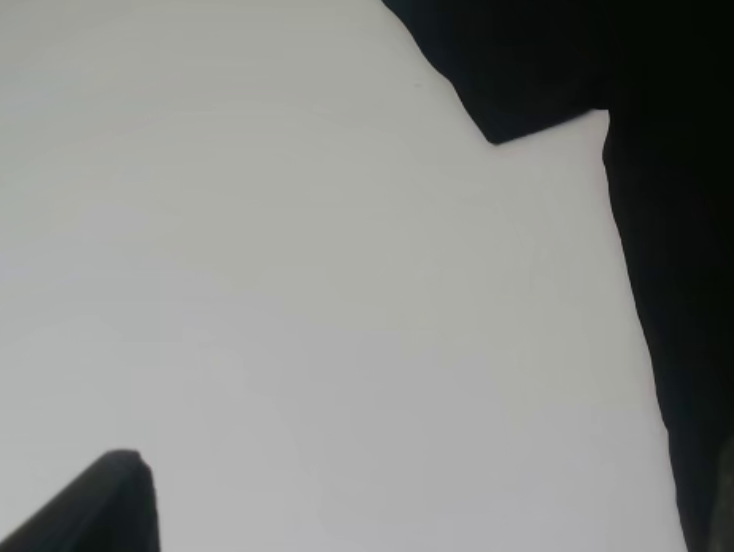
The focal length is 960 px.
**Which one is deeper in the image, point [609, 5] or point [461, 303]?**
point [609, 5]

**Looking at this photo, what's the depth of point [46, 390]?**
46.0 cm

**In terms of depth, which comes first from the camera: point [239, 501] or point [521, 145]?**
point [239, 501]

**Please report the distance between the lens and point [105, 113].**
57.3 cm

